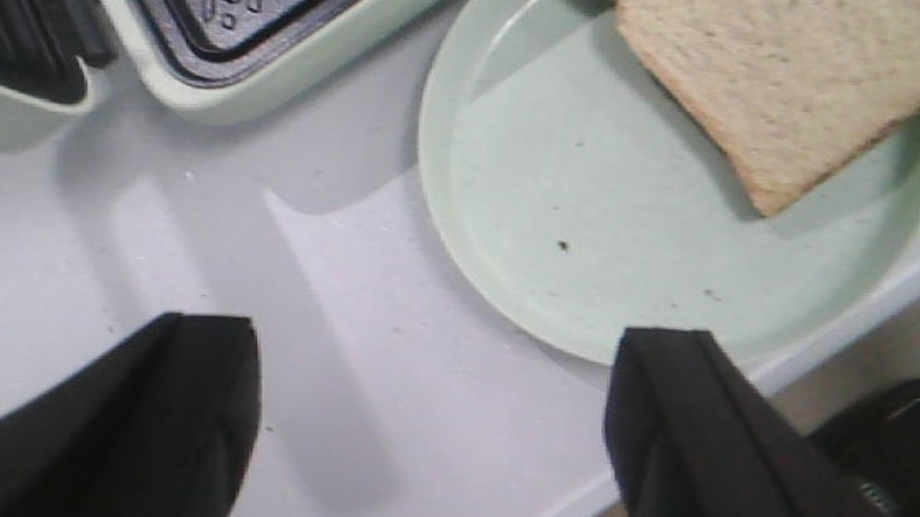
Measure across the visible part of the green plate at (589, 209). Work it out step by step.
Actual span ~ 17.6 cm
Edges: (436, 59), (867, 292)
Span in pixels = sqrt((867 - 436)**2 + (292 - 59)**2) = 490 px
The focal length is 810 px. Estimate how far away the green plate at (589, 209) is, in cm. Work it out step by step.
Distance from the camera = focal length * actual span / span in pixels = 810 * 17.6 / 490 = 29.1 cm
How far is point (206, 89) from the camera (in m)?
0.302
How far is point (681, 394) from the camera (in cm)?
9.5
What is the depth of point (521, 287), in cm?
30.9
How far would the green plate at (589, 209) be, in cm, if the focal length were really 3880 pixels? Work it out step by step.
Distance from the camera = focal length * actual span / span in pixels = 3880 * 17.6 / 490 = 139.4 cm
